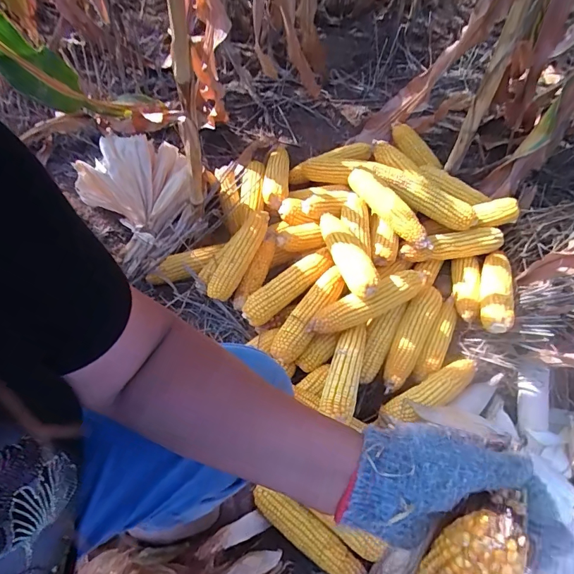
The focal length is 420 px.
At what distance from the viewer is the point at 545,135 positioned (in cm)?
86.9

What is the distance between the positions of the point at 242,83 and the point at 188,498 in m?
1.135

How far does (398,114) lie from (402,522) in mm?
997

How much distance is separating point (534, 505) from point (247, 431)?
8.20 inches

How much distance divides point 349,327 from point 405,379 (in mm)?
143

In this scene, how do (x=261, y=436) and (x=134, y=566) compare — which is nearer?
(x=261, y=436)

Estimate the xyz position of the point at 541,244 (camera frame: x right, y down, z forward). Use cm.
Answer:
(54.9, -9.2, 90.7)

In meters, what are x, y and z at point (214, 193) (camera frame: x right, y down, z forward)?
(-0.166, -0.215, 0.967)

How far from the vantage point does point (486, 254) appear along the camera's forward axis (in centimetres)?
88.7

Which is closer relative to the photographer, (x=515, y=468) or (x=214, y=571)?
(x=515, y=468)

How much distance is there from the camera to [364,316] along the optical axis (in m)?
0.779

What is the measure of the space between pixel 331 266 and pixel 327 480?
56.4 centimetres

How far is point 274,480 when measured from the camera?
320 millimetres

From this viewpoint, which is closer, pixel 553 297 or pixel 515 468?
pixel 515 468

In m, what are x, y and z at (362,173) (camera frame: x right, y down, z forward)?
(0.160, -0.242, 0.893)

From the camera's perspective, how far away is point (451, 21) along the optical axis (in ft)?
4.652

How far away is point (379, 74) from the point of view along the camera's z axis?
132.3cm

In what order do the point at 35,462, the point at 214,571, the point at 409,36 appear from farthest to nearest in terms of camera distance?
1. the point at 409,36
2. the point at 214,571
3. the point at 35,462

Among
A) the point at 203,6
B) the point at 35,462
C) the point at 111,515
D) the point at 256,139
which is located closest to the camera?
the point at 35,462

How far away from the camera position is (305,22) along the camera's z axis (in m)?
1.139

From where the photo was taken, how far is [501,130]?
3.836ft

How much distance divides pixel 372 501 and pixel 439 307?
0.615 metres

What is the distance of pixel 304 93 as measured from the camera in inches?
46.78
